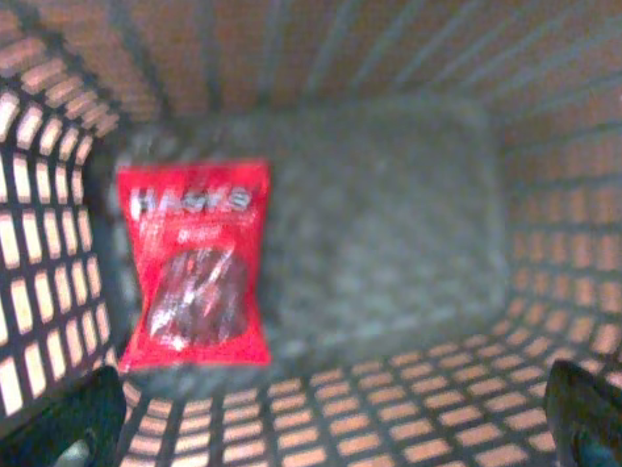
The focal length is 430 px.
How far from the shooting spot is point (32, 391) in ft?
0.762

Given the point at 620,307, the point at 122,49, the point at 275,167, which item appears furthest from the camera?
the point at 275,167

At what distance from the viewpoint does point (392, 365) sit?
358mm

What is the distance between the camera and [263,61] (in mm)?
261

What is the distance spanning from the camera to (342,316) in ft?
1.249

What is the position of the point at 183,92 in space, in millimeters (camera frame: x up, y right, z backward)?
(96, -86, -296)

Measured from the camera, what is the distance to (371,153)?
37.7 centimetres

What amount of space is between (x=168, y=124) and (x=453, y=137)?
24.8 centimetres

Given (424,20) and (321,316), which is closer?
(424,20)

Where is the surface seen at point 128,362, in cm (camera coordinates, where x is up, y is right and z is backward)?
(-9.5, -13.4, -32.1)

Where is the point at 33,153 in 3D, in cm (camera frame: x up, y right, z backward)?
(4.8, -16.4, -26.2)

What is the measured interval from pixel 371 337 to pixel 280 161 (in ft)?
0.580

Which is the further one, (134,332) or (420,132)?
(420,132)

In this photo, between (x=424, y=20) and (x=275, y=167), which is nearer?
(x=424, y=20)

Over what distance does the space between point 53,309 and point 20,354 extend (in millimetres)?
39

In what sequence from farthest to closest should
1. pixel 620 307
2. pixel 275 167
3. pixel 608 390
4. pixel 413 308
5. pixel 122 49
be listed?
pixel 413 308
pixel 275 167
pixel 620 307
pixel 122 49
pixel 608 390

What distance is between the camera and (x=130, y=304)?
0.346m

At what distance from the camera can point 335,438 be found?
10.87 inches

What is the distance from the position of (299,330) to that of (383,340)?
0.258 ft

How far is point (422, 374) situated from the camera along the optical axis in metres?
0.337

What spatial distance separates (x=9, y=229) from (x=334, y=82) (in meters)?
0.224

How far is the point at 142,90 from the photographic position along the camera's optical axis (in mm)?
282

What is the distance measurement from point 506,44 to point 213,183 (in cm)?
23.4
